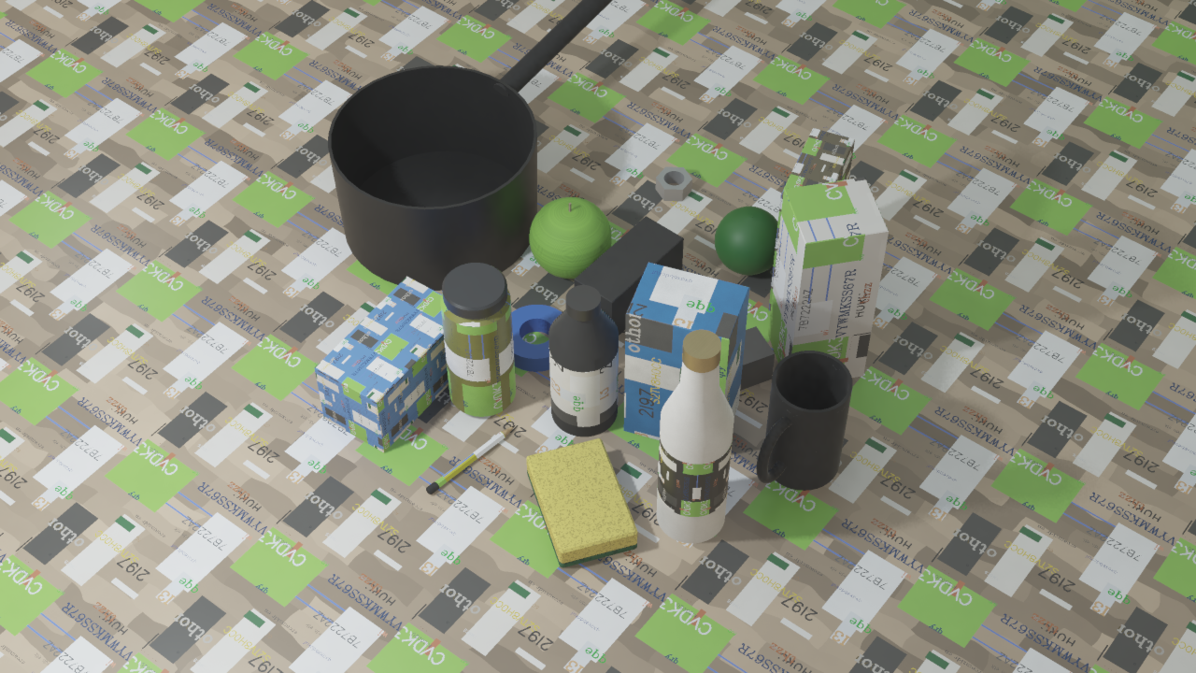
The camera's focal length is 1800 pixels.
The pencil at (467, 461) has a depth from the camera of 161 cm.
The box at (663, 332) and the mug at (803, 433) are 15 cm apart.
Looking through the camera, the surface at (461, 268) is about 156 cm away.
The camera sees the mug at (803, 433) at a depth of 153 cm.
The depth of the box at (663, 332) is 152 cm.
The distance between the lens and the surface at (386, 370) is 159 cm.
The surface at (87, 612) sits 151 cm from the camera.
The bottle at (695, 446) lies at roughly 145 cm from the camera.
